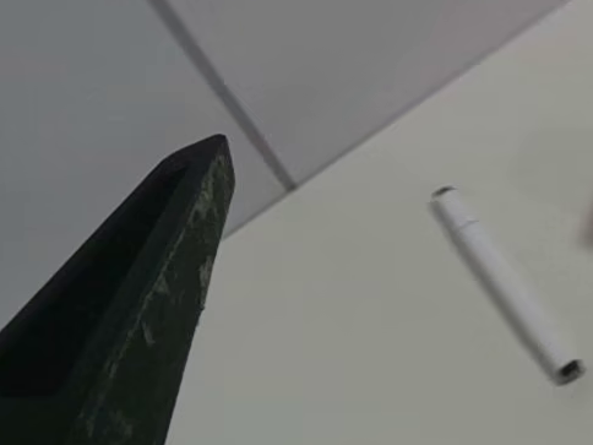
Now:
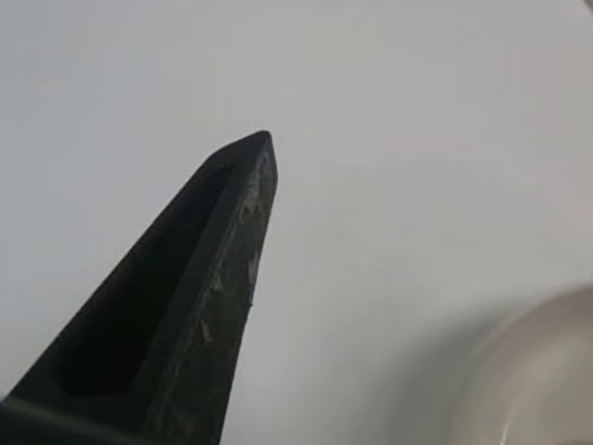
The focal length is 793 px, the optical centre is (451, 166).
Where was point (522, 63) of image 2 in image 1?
[494, 420]
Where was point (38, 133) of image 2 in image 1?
out of view
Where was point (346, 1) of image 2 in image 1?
[359, 374]
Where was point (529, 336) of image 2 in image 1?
out of view
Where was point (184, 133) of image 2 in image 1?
out of view
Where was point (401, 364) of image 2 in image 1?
out of view
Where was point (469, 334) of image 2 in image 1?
out of view
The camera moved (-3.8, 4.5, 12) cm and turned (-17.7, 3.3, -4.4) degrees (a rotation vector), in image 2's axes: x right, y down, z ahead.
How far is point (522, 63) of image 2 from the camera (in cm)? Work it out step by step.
Match in image 1: (494, 420)
Lens distortion: small
Corrected for the turn = (494, 420) rotated by (17.7, -3.3, 4.4) degrees = (438, 168)
Disparity in y = 168 - 63 = 105 px
Pixels from centre = 168 - 166 = 2 px
Depth = (focal length * move down - pixels from centre * move ahead) / disparity = (793 * 4.5 - 2 * 12) / 105 = (3568.5 - 24) / 105 = 3544.5 / 105 = 33.8 cm
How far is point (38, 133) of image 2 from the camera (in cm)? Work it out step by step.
Match in image 1: out of view, so can't triangulate
Depth ~ 36.6 cm
